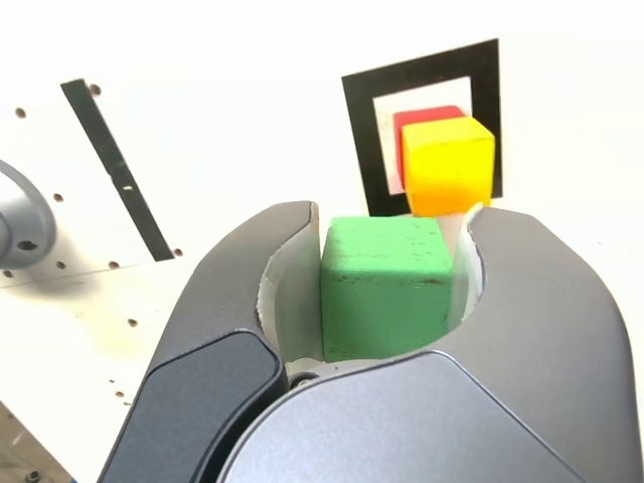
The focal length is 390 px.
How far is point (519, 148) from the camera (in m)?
0.266
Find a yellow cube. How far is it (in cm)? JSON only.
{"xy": [448, 153], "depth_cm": 19.2}
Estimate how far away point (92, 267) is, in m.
0.348
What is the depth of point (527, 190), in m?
0.280
